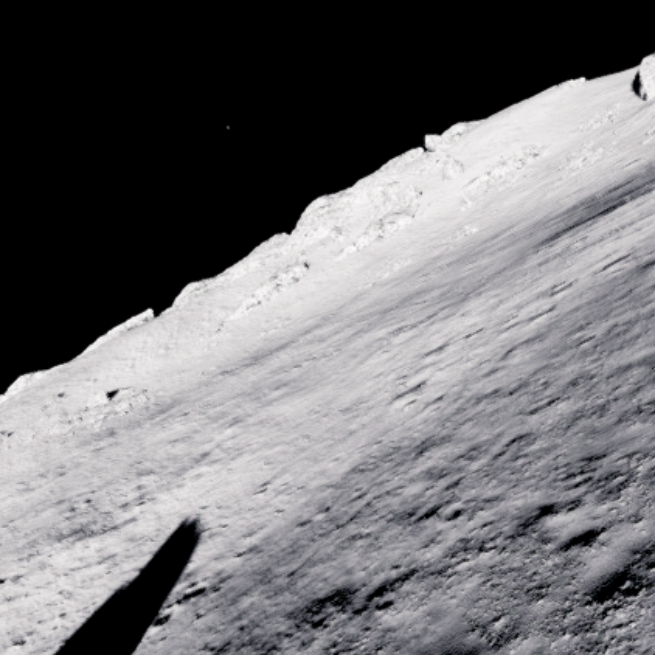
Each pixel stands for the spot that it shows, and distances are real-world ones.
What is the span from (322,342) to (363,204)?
1711 inches

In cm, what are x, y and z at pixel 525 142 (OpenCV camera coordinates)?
(2538, -2354, 6272)

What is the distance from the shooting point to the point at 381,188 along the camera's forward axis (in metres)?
77.0

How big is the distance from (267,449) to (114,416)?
3339 cm

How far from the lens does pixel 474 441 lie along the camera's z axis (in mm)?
11586

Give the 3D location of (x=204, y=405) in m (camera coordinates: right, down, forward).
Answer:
(-9.62, 6.29, 40.14)

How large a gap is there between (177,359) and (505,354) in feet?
168

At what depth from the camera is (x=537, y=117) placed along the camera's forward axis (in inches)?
2638

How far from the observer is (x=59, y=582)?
78.0 feet

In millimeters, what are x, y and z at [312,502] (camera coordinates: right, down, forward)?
(-440, 5783, 16193)

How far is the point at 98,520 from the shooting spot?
93.9 ft

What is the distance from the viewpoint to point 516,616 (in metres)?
5.76

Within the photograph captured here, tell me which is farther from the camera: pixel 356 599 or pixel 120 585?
pixel 120 585

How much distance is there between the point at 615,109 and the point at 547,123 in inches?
382

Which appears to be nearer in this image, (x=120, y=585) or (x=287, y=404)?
(x=120, y=585)

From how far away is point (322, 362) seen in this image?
33.5m

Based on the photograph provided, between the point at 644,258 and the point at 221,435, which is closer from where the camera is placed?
the point at 644,258

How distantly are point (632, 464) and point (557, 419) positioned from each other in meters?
2.87

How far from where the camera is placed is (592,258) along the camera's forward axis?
722 inches

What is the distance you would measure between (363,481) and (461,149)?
222 feet

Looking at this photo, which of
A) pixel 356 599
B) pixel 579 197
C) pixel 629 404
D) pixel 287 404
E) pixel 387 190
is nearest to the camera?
pixel 629 404

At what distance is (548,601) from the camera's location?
5.60 meters

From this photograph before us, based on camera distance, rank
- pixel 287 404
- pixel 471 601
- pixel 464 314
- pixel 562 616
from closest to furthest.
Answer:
1. pixel 562 616
2. pixel 471 601
3. pixel 464 314
4. pixel 287 404
